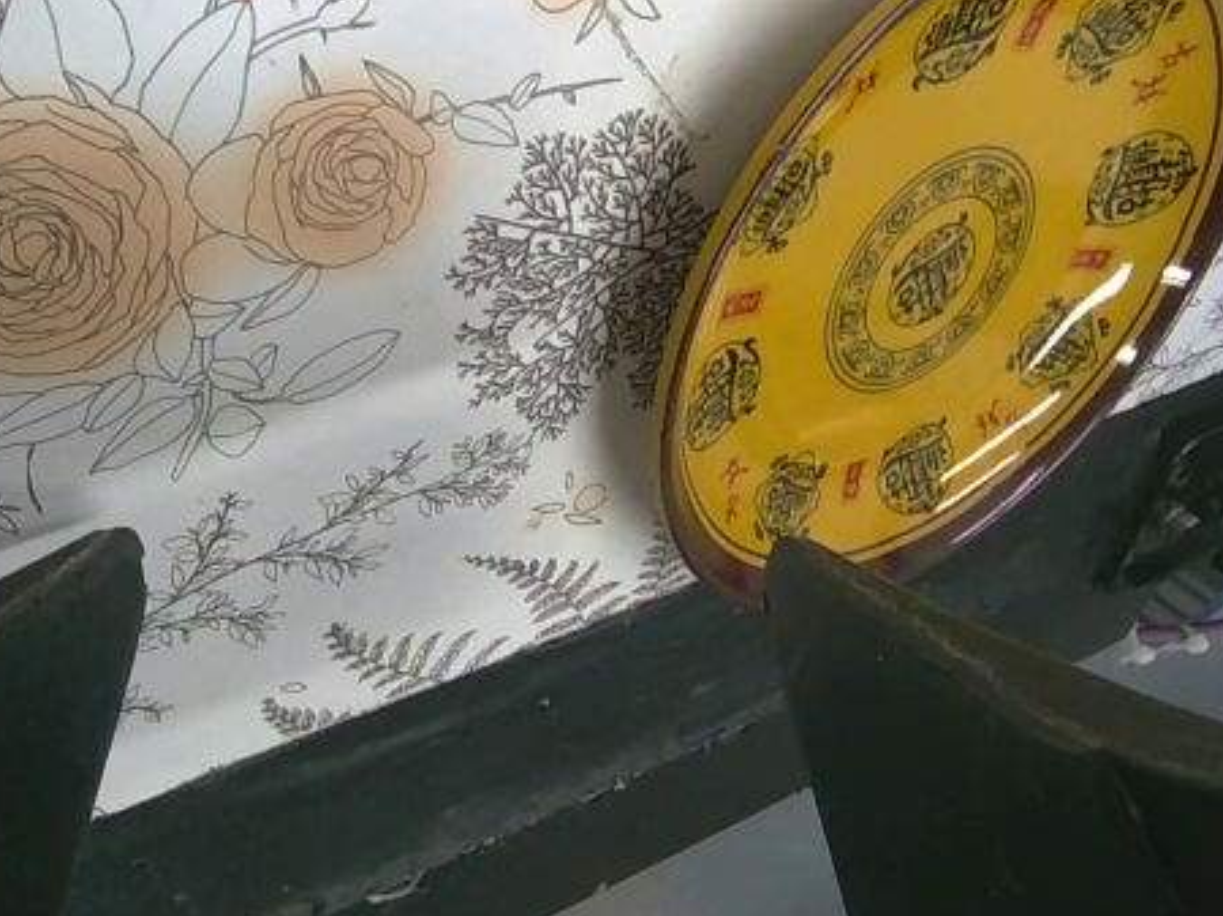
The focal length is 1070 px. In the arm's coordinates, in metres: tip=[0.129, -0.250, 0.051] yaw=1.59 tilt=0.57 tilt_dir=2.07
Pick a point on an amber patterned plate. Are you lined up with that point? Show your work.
Amber patterned plate: pixel (977, 218)
Spot straight below the gripper: (349, 434)
Error right in the image ~ 0.134 m
Error up in the image ~ 0.012 m
Image right, in the arm's axes = (cos(yaw), sin(yaw)) = (cos(1.59), sin(1.59)) = (-0.019, 1.000)
Image up, in the arm's axes = (-sin(yaw), cos(yaw)) = (-1.000, -0.019)
Move = error right * image right + error up * image up = 0.134 * (-0.019, 1.000) + 0.012 * (-1.000, -0.019) = (-0.015, 0.134) m
Target = tip + move = (0.129, -0.250) + (-0.015, 0.134) = (0.114, -0.116) m
Length of the move = sqrt((-0.015)**2 + 0.134**2) = 0.135 m
Lined up (within 0.02 m)? 0.135 >= 0.02, so no
